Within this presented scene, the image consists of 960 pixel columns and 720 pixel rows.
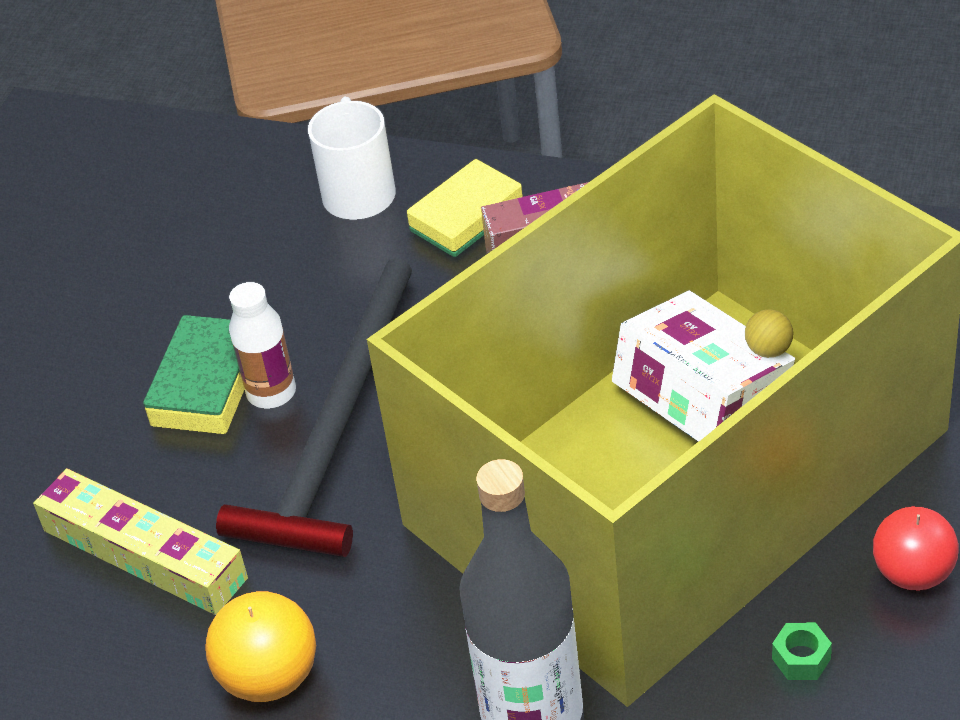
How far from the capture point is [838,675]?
1556mm

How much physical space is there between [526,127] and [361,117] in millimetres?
1378

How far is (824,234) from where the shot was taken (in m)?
1.68

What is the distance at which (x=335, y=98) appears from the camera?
2.69 meters

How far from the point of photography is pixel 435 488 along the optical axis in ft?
5.26

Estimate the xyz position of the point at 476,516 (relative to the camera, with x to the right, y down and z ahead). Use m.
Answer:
(-0.003, 0.119, 1.571)

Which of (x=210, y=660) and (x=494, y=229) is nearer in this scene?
(x=210, y=660)

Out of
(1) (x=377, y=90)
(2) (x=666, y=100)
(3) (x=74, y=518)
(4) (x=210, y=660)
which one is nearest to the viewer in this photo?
(4) (x=210, y=660)

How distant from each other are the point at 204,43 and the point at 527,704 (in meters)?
2.31

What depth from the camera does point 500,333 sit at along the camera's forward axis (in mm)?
1646

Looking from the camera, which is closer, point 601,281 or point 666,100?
point 601,281

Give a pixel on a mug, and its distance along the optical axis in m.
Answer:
[352, 159], 1.914 m

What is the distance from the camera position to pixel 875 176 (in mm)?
3159

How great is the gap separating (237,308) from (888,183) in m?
1.66

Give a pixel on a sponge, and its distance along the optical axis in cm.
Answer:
[460,207], 192.5 cm

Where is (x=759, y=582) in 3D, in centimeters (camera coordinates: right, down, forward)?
(21.8, 17.4, 160.7)

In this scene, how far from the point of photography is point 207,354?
1816 millimetres

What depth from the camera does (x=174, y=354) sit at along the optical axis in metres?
1.82

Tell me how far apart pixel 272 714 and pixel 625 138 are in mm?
1849
